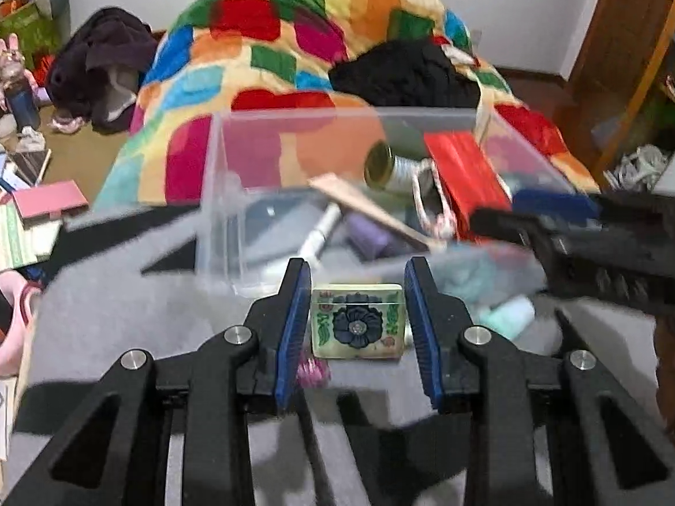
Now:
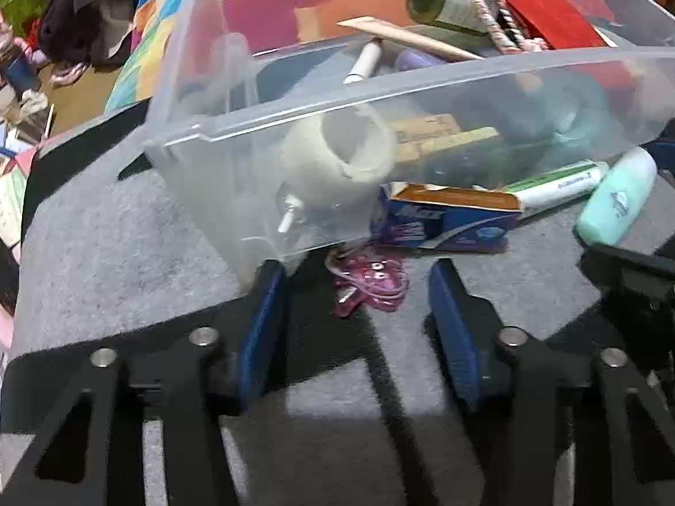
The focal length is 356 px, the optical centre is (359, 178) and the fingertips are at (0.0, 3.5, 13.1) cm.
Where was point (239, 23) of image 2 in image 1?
[237, 162]
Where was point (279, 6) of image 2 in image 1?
[268, 150]
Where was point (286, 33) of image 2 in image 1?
[270, 176]
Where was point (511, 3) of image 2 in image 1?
[442, 176]
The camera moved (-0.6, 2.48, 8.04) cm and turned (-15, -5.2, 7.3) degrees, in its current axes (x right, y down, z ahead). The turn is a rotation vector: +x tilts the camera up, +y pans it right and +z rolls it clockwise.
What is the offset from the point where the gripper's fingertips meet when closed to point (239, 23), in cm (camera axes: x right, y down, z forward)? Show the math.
In image 1: (237, 162)
Lens distortion: too large to triangulate
Estimated depth ≈ 19.9 cm
Right of the camera ≈ -7.5 cm
Down from the camera ≈ -9.7 cm
Offset = (right, down, depth) − fingertips = (-7.5, -9.7, 19.9) − (0.0, 3.5, 13.1) = (-7.5, -13.2, 6.8) cm
If I closed now, would that point be between the fingertips? no
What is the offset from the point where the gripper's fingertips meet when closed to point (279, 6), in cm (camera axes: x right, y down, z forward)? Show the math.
In image 1: (268, 150)
Lens distortion: too large to triangulate
Estimated depth ≈ 19.8 cm
Right of the camera ≈ -5.0 cm
Down from the camera ≈ -10.7 cm
Offset = (right, down, depth) − fingertips = (-5.0, -10.7, 19.8) − (0.0, 3.5, 13.1) = (-5.0, -14.2, 6.7) cm
If I closed now, would that point be between the fingertips? no
